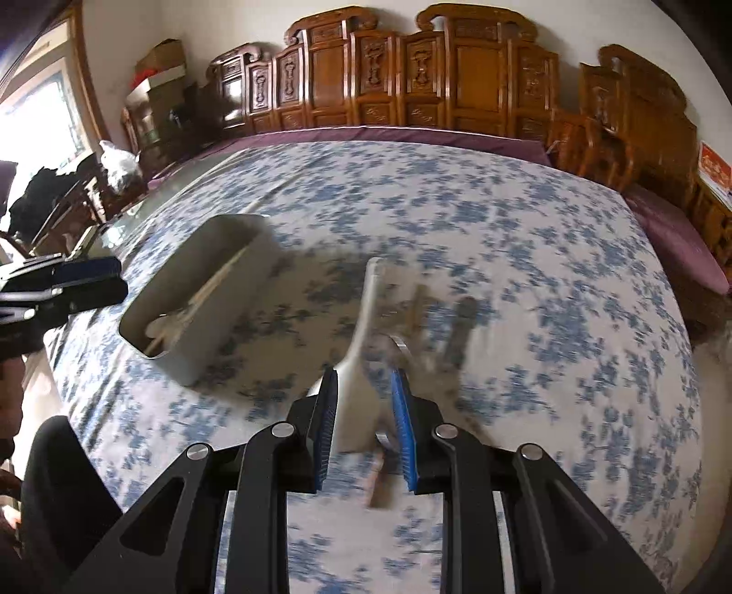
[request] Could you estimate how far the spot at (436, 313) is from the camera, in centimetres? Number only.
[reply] 25.6
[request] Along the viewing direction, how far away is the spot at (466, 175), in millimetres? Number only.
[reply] 436
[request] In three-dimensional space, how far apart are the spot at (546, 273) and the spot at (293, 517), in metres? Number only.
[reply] 0.341
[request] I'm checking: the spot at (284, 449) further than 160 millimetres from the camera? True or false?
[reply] False
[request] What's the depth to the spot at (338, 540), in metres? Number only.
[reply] 0.143
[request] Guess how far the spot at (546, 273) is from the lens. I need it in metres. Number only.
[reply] 0.273
